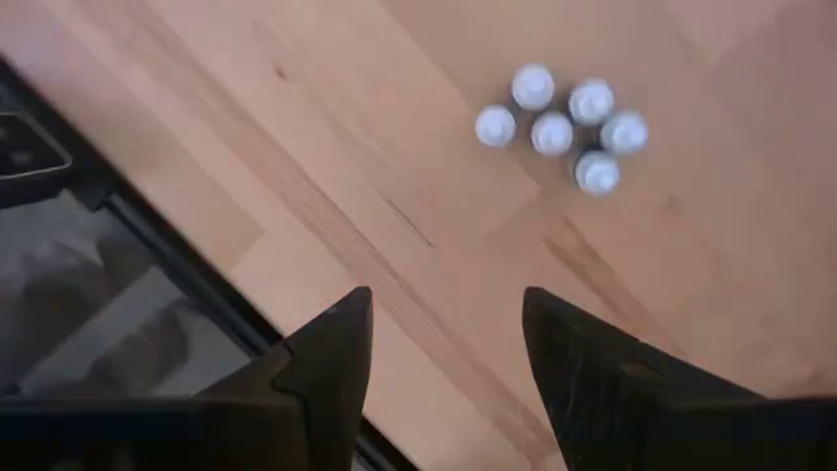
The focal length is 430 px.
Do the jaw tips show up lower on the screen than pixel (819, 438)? No
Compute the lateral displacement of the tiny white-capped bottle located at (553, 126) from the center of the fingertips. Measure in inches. Right: 1.8 in
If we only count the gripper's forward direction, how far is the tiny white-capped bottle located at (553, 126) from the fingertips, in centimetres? 8.7 cm
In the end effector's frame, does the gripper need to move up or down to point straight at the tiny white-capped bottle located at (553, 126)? Up
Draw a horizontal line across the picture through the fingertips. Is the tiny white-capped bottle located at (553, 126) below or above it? Above
